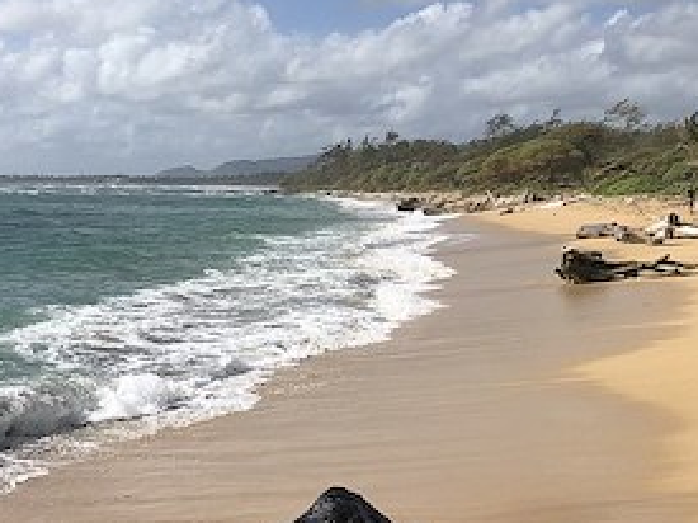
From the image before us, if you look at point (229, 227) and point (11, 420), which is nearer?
point (11, 420)

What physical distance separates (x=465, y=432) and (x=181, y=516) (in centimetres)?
342

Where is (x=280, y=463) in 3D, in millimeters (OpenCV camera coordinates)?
(-640, 1885, 9355)

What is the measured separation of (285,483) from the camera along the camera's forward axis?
28.5ft

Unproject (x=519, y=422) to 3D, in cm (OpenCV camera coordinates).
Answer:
(178, 169, 1051)

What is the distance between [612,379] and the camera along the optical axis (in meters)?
12.5

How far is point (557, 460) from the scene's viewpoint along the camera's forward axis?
355 inches

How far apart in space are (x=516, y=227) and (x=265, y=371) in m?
36.6

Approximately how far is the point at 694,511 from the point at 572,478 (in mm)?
1319

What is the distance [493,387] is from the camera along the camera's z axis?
12436mm

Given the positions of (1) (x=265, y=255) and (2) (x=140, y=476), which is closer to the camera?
(2) (x=140, y=476)

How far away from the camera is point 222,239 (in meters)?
43.7

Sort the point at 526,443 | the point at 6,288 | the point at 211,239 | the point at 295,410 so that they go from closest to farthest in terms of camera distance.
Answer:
the point at 526,443 < the point at 295,410 < the point at 6,288 < the point at 211,239

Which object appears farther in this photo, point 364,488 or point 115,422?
point 115,422

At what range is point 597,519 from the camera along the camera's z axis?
24.1 feet

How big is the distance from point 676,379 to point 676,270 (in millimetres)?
12128

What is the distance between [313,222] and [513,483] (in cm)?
5468

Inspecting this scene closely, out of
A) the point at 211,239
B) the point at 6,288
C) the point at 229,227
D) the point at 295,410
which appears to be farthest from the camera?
the point at 229,227

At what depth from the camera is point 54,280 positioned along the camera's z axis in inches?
996

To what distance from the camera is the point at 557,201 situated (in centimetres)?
6732

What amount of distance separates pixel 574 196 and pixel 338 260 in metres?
43.9

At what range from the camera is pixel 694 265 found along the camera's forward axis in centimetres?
2403

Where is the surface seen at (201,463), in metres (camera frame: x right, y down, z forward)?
(-1.39, 1.90, 9.45)
